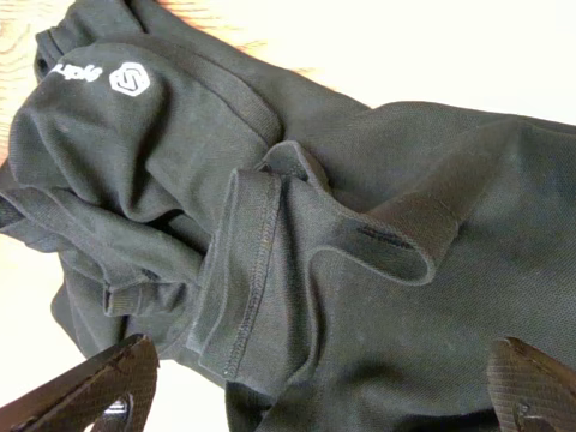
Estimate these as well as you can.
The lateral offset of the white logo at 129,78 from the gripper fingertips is 9.9 centimetres left.
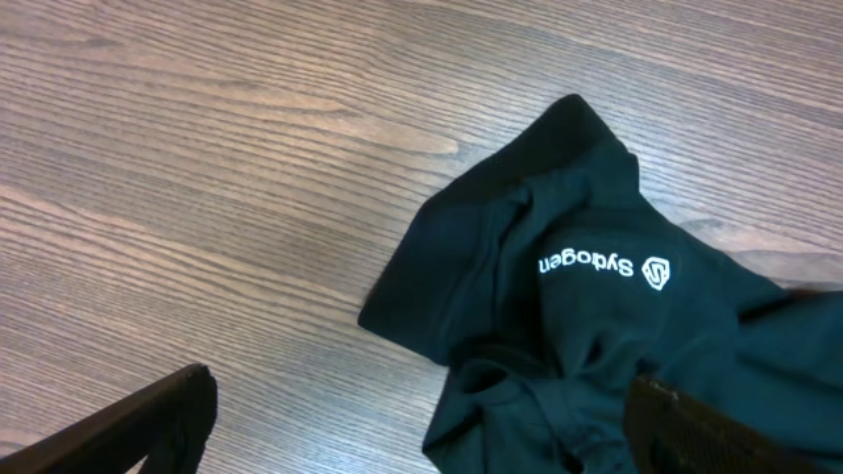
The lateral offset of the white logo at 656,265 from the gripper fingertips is 13.6 centimetres right.
